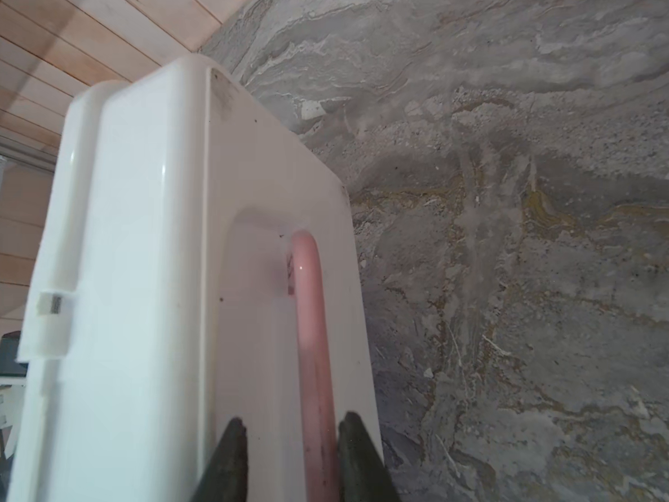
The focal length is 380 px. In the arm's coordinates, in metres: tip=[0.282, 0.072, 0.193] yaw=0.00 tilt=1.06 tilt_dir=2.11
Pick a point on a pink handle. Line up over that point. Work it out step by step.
Pink handle: pixel (323, 460)
Where the gripper would land: (489, 404)
Offset right in the image ≈ 0.018 m, after correcting for the viewing angle (in raw pixels, the point is left of the landing spot)
Offset up in the image ≈ -0.002 m
Image right, in the arm's axes = (cos(yaw), sin(yaw)) = (cos(0.00), sin(0.00)) = (1.000, 0.000)
Image up, in the arm's axes = (-sin(yaw), cos(yaw)) = (0.000, 1.000)
Move = offset right × image right + offset up × image up = 0.018 × (1.000, 0.000) + (-0.002) × (0.000, 1.000) = (0.018, -0.002) m
Goal = tip + move = (0.282, 0.072) + (0.018, -0.002) = (0.300, 0.070) m
Distance to move = √(0.018² + (-0.002)²) = 0.018 m
Already lined up (within 0.02 m)? 0.018 < 0.02, so yes
